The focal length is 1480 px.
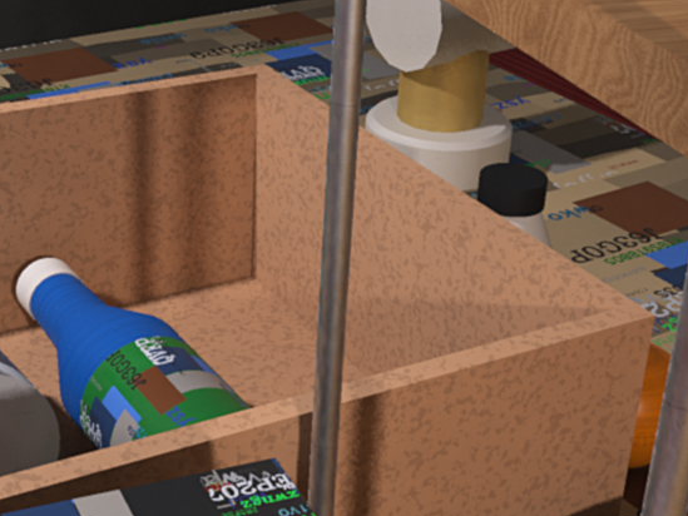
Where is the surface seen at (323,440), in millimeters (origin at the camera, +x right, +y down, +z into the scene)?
(-6, 57, 461)

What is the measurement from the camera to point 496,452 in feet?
1.757

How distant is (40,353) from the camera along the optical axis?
0.727 metres

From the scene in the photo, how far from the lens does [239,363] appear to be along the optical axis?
0.729m

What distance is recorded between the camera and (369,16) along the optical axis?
92.7 cm

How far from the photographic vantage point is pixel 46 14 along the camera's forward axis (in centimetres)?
114.3

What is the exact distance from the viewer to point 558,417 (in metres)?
0.546

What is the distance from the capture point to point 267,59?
3.752ft

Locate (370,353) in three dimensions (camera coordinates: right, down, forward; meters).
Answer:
(0.013, 0.047, 0.717)

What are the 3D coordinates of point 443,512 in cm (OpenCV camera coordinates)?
(3.6, 9.2, 53.4)

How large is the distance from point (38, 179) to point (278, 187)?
0.124 m

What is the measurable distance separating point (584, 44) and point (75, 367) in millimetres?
381

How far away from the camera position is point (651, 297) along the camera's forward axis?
824 mm

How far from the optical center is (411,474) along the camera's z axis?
51.6 cm

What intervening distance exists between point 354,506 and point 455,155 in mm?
442
